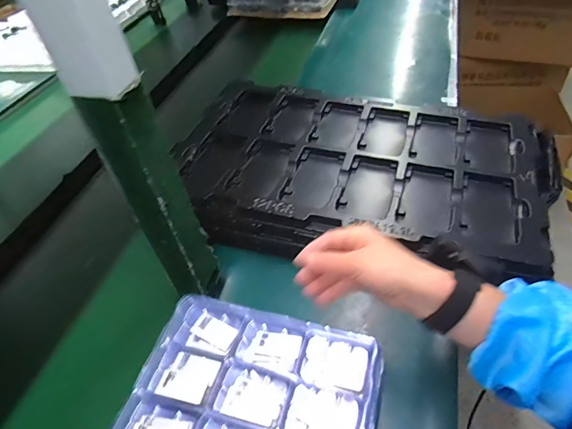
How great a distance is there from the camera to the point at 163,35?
1.326 metres

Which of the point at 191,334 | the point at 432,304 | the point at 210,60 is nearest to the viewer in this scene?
the point at 432,304

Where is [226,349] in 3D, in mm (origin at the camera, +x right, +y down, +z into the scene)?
(-57, 129, 385)

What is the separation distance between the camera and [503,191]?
0.555m

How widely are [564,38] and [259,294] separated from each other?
4.519 ft

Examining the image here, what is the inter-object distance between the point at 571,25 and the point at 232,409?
4.860ft

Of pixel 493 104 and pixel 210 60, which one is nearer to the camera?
pixel 210 60

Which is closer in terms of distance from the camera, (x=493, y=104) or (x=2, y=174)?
(x=2, y=174)

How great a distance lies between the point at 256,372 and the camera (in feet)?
1.194

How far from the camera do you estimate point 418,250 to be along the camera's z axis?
49.9 cm

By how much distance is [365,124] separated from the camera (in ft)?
2.277

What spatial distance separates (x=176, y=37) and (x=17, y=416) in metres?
1.208

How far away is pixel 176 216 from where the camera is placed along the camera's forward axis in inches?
16.93

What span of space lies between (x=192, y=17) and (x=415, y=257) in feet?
4.410

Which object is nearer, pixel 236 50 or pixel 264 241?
pixel 264 241

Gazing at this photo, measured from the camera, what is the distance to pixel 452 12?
118.0cm

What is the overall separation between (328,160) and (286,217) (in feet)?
0.497

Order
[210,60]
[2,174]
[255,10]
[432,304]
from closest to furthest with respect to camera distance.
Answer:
[432,304], [2,174], [210,60], [255,10]

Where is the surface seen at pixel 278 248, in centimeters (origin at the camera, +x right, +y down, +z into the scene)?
(-1.0, 4.9, 57.3)

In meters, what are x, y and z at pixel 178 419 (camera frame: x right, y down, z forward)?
(-0.090, 0.174, 0.345)

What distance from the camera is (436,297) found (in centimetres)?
34.5

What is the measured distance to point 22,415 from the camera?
1.570 feet

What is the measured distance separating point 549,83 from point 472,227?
1.261 metres
